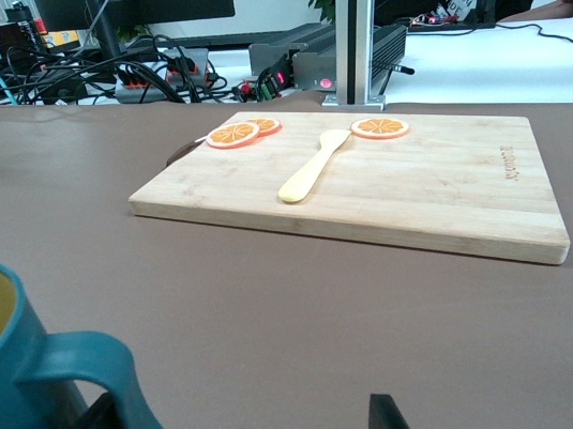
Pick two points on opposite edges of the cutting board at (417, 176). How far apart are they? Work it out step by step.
Real size ≈ 32.2 cm
Endpoints: (195, 150), (553, 193)
Size in the image = √((553 - 195)² + (193 - 150)²) = 361 px
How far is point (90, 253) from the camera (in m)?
0.32
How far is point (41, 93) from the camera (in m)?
0.77
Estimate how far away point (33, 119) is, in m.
0.67
